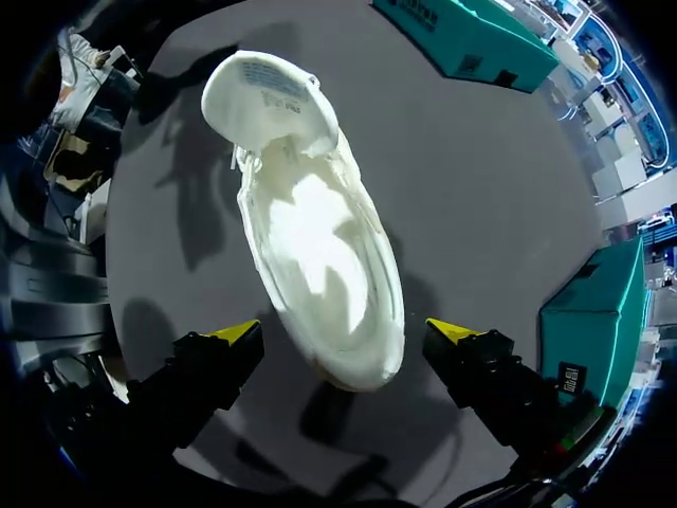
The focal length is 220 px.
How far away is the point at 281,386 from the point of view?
0.194m

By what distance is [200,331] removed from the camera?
197 millimetres

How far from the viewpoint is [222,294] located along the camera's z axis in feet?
0.678

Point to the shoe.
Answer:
(318, 255)

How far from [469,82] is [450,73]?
4.9cm

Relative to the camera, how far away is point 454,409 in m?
0.194

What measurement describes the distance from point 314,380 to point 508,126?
1.530 feet

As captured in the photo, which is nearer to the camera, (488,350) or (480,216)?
(488,350)

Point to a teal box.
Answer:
(603, 307)

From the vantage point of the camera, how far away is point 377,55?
0.278 metres

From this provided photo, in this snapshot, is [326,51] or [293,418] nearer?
[293,418]

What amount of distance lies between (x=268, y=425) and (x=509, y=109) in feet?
2.018

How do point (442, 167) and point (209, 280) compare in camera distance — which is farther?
point (442, 167)

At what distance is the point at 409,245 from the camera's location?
22.5 cm

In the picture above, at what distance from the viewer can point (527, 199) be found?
24.5cm

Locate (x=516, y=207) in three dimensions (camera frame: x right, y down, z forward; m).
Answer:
(0.240, -0.049, 0.241)

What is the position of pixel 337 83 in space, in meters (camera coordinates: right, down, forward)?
(-0.008, -0.227, 0.260)

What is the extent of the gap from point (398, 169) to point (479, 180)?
0.114m

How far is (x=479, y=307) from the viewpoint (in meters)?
0.217
